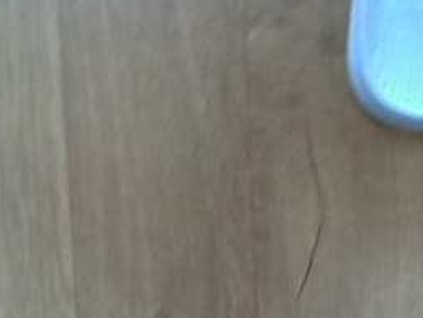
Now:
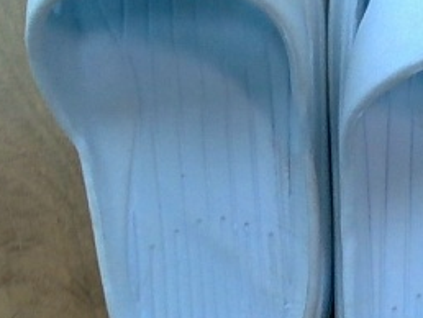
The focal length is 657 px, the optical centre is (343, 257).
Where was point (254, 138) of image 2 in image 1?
out of view
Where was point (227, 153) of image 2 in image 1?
out of view
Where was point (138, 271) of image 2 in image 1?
[379, 32]
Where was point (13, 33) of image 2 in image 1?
out of view
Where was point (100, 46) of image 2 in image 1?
out of view
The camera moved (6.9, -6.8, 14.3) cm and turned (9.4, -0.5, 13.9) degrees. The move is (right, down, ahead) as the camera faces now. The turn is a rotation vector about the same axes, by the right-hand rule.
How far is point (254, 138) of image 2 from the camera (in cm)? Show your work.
Match in image 1: out of view, so can't triangulate
Depth ≈ 22.6 cm
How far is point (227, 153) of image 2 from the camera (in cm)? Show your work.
Match in image 1: out of view, so can't triangulate
Depth ≈ 22.6 cm
